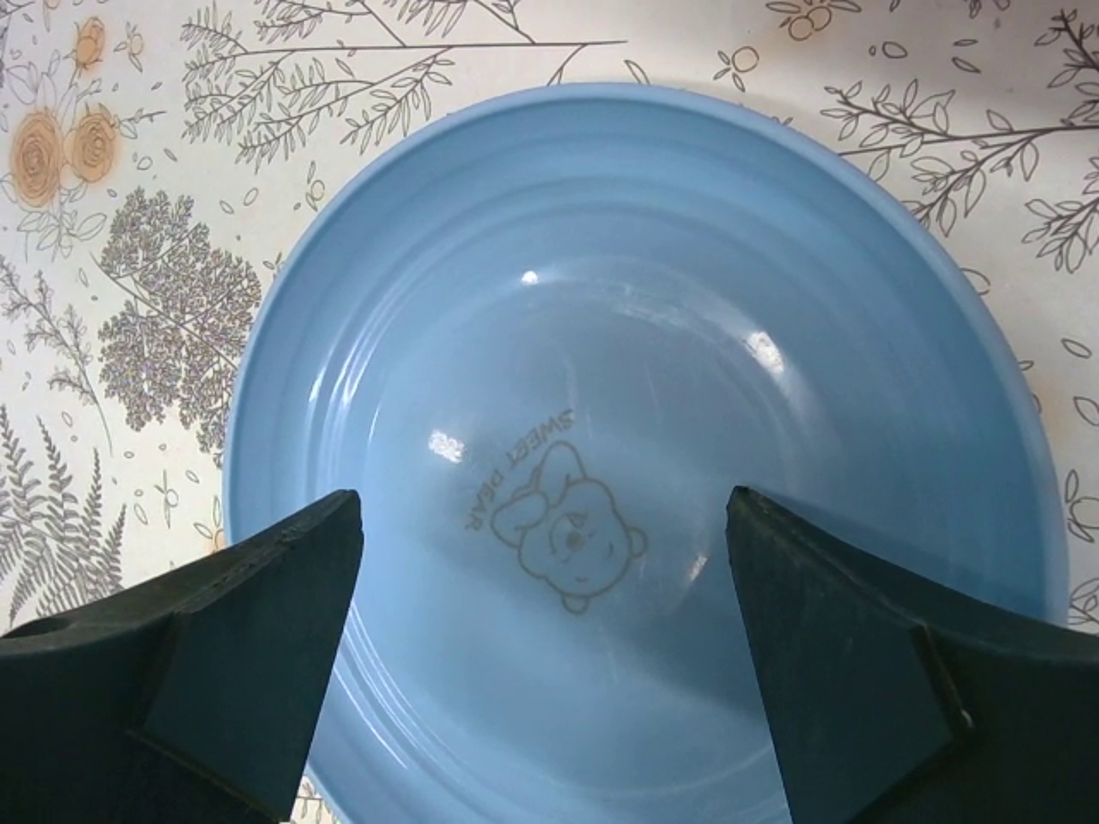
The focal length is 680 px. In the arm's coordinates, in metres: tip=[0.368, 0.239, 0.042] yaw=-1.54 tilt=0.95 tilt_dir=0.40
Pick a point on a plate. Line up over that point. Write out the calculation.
Plate: pixel (636, 447)
Where the gripper would land: (586, 494)
Offset right in the image ≈ 0.012 m
Offset up in the image ≈ 0.013 m
Image right, in the arm's axes = (cos(yaw), sin(yaw)) = (cos(-1.54), sin(-1.54)) = (0.031, -1.000)
Image up, in the arm's axes = (-sin(yaw), cos(yaw)) = (1.000, 0.031)
Move = offset right × image right + offset up × image up = 0.012 × (0.031, -1.000) + 0.013 × (1.000, 0.031) = (0.013, -0.012) m
Target = tip + move = (0.368, 0.239) + (0.013, -0.012) = (0.381, 0.227) m
Length of the move = √(0.013² + (-0.012)²) = 0.018 m
Lined up before moving (within 0.02 m)? 0.018 < 0.02, so yes
